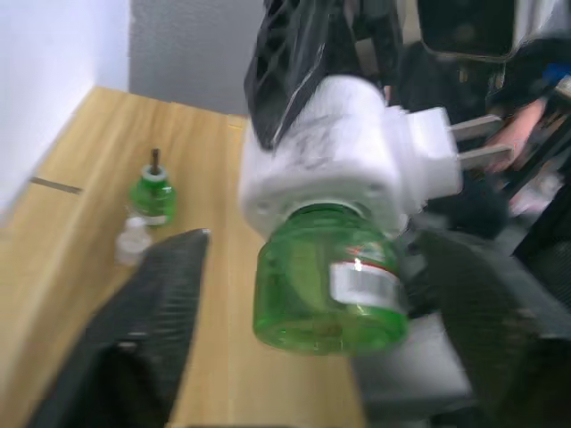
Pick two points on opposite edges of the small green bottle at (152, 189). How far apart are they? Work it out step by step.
Real size ≈ 3.6 cm
Edges: (130, 198), (169, 183)
Apparent size = √((169 − 130)² + (198 − 183)²) = 42 px
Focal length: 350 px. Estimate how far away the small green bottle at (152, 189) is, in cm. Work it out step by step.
Distance from the camera = focal length × real size / apparent size = 350 × 3.6 / 42 = 30.0 cm
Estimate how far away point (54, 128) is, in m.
0.36
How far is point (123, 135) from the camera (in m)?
0.42
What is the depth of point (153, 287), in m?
0.07
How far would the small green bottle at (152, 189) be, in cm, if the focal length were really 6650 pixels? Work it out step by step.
Distance from the camera = focal length × real size / apparent size = 6650 × 3.6 / 42 = 570.0 cm
